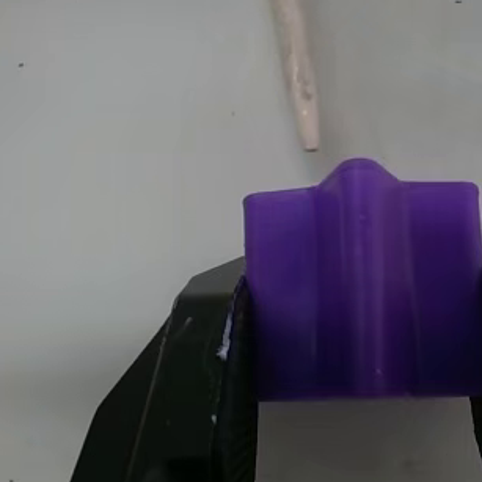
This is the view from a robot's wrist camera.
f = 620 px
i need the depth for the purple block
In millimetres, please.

75mm

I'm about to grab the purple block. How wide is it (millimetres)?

30mm

